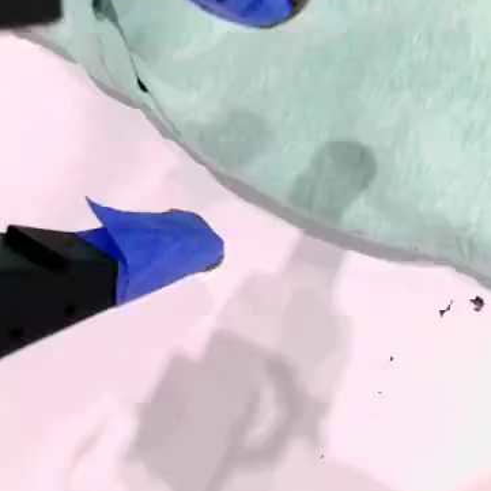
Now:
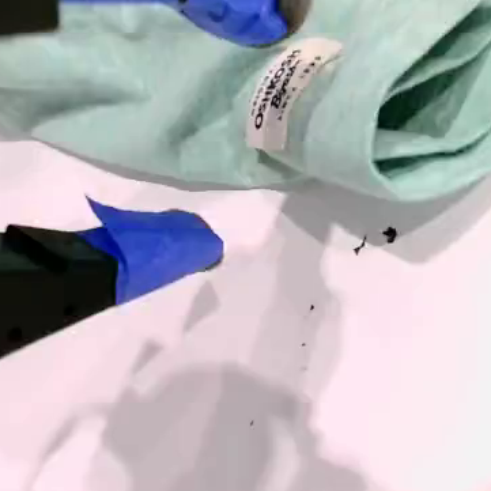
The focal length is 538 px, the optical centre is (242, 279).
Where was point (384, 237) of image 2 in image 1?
[470, 303]
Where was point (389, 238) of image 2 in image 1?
[476, 304]
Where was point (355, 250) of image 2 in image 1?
[440, 311]
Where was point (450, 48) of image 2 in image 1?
moved
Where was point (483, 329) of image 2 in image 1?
out of view
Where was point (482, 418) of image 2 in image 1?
out of view
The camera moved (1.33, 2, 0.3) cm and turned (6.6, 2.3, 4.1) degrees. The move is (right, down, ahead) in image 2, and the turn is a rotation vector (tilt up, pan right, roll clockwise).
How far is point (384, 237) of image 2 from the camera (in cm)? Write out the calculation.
Same point in image 1: (470, 303)
Lens distortion: small
With the camera's turn undone = (470, 303) rotated by (-6.6, -2.3, -4.1) degrees = (450, 349)
Parallax in y = 349 - 237 = 112 px
Pixels from centre = 349 - 279 = 70 px
Depth = (focal length * move down - pixels from centre * move ahead) / parallax = (538 * 2 - 70 * 0.3) / 112 = (1076 - 21) / 112 = 1055 / 112 = 9.4 cm
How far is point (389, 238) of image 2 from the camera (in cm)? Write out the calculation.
Same point in image 1: (476, 304)
Lens distortion: small
With the camera's turn undone = (476, 304) rotated by (-6.6, -2.3, -4.1) degrees = (456, 350)
Parallax in y = 350 - 238 = 112 px
Pixels from centre = 350 - 279 = 71 px
Depth = (focal length * move down - pixels from centre * move ahead) / parallax = (538 * 2 - 71 * 0.3) / 112 = (1076 - 21.3) / 112 = 1054.7 / 112 = 9.4 cm
